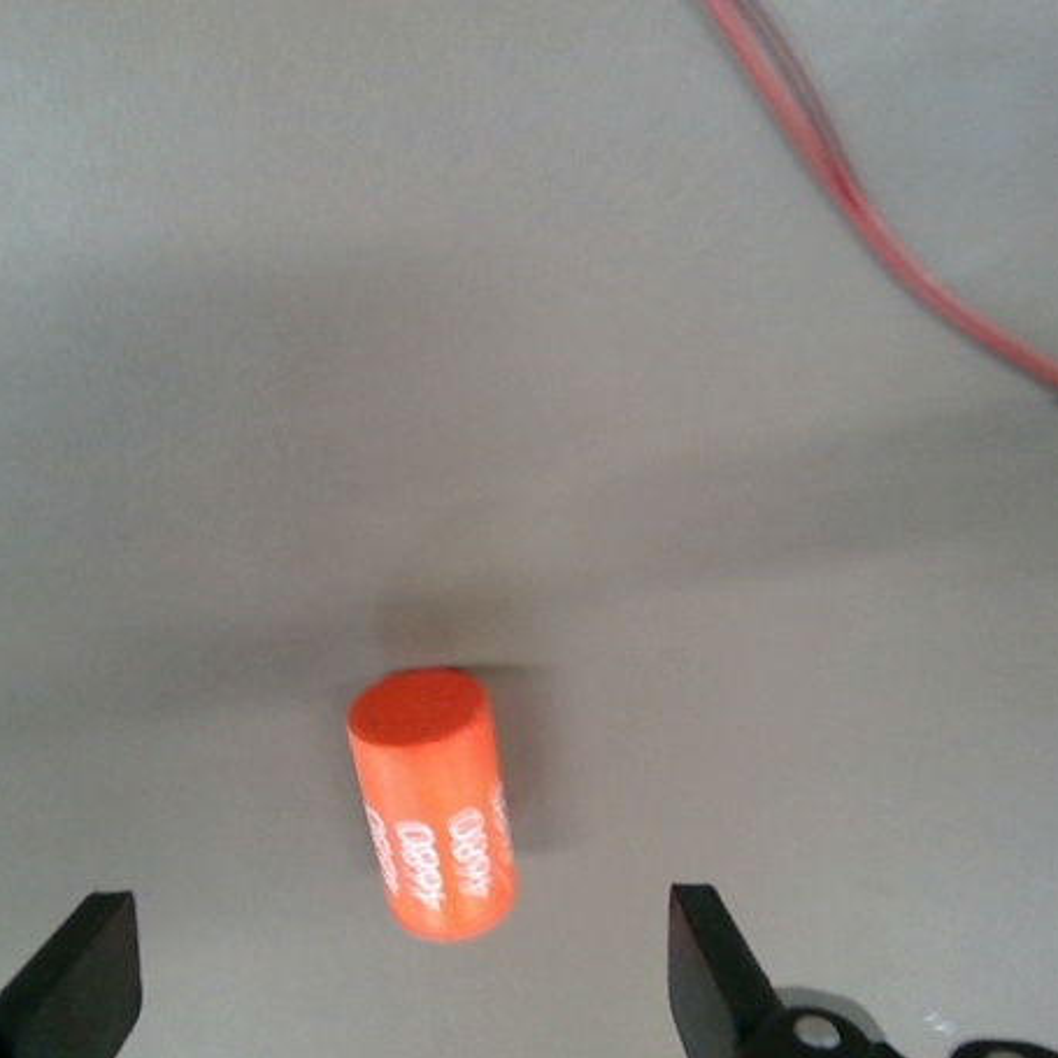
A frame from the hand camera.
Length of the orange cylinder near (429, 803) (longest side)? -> 0.092 m.
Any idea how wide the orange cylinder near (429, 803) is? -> 0.046 m.
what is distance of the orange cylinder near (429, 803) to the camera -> 0.280 m.
